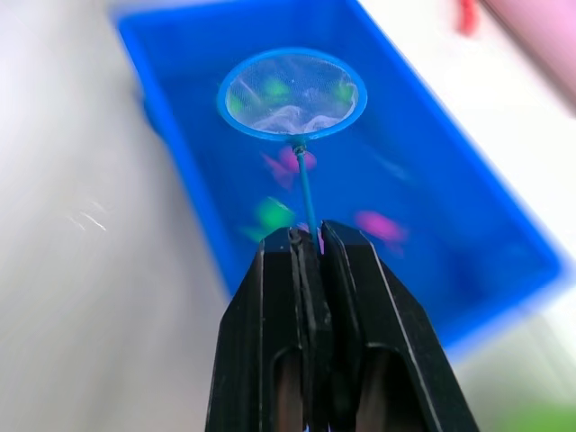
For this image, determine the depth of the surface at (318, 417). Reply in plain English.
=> Looking through the camera, the surface at (318, 417) is about 6.1 centimetres away.
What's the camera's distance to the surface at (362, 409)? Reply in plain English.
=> Measured from the camera, the surface at (362, 409) is 6.0 centimetres away.
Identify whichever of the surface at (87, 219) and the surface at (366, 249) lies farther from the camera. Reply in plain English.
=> Between the surface at (87, 219) and the surface at (366, 249), the greater distance from the camera belongs to the surface at (87, 219).
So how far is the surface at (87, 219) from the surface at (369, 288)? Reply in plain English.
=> From the surface at (87, 219) to the surface at (369, 288) it is 26.8 centimetres.
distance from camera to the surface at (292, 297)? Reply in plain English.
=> The surface at (292, 297) lies at roughly 6.2 centimetres from the camera.
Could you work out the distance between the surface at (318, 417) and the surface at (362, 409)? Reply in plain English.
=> The distance from the surface at (318, 417) to the surface at (362, 409) is 0.8 centimetres.
